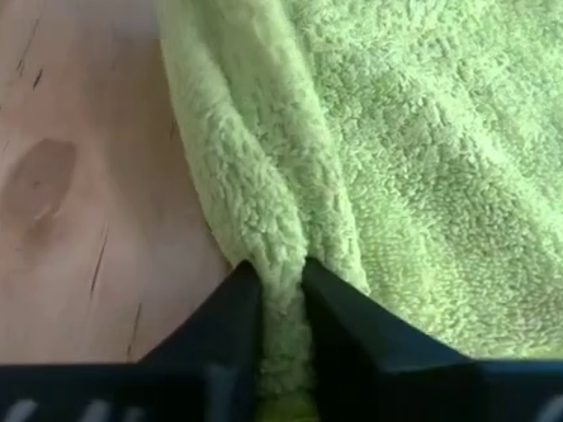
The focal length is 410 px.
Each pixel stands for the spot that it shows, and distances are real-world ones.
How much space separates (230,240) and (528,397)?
2.69 inches

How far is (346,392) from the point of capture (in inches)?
2.78

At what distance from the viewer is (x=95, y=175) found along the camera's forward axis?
91 mm

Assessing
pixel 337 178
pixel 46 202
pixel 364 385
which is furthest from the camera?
pixel 337 178

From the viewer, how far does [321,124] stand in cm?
11.5

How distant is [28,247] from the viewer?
8.3cm

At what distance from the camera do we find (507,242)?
0.408ft

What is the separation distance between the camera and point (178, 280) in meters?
0.091

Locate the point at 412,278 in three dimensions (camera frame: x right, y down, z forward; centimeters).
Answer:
(3.5, 1.8, 11.6)

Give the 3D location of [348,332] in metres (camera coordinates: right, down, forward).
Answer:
(0.011, 0.020, 0.069)

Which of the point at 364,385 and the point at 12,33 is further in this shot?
the point at 12,33

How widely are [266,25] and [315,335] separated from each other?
83mm

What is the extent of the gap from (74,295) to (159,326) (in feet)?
0.063

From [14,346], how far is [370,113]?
0.358ft

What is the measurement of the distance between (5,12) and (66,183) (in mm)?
48

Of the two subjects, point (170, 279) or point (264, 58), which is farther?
point (264, 58)

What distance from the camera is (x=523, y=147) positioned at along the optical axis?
0.137 m

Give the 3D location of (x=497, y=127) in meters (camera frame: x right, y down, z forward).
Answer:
(0.067, -0.026, 0.136)

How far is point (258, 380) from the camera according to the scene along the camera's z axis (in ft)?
0.280

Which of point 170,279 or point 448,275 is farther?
point 448,275

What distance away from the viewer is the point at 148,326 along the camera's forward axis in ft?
0.284

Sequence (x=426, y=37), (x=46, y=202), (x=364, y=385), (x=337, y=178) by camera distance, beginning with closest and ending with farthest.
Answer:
(x=364, y=385)
(x=46, y=202)
(x=337, y=178)
(x=426, y=37)
